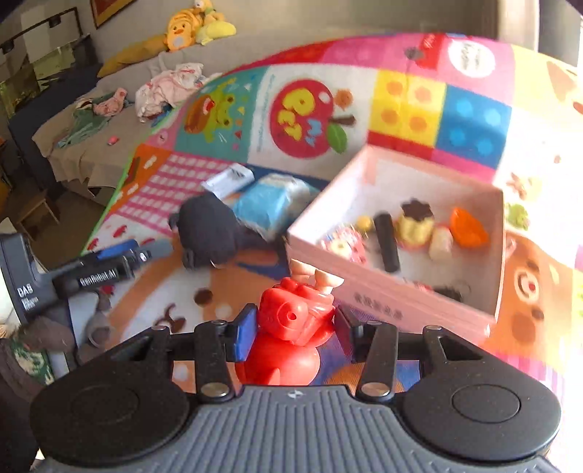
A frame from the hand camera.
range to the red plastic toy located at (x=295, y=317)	11.6 centimeters
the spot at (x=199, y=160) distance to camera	49.9 centimeters
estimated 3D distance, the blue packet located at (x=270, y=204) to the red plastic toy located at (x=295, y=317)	21.9 centimeters
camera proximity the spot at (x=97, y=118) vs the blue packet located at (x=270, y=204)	the blue packet located at (x=270, y=204)
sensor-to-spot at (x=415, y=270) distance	28.1 centimeters
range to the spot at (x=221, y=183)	42.1 centimeters
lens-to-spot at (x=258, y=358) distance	11.3 centimeters
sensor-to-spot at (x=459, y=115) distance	28.4 centimeters
